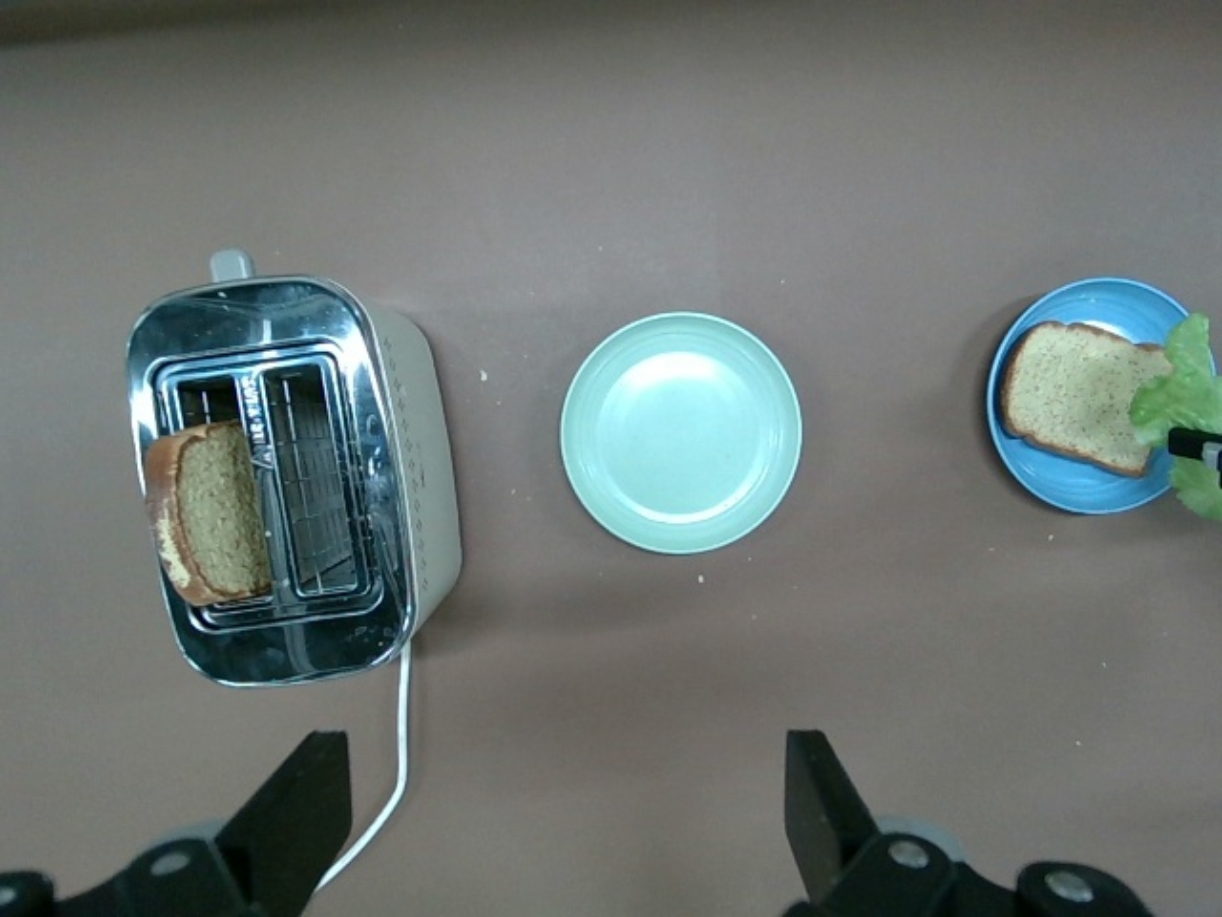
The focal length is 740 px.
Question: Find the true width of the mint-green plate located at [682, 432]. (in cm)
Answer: 19.9 cm

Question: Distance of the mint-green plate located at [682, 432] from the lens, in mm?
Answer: 624 mm

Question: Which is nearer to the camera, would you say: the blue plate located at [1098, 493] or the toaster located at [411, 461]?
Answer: the toaster

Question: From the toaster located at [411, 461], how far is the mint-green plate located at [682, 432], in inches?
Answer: 9.4 in

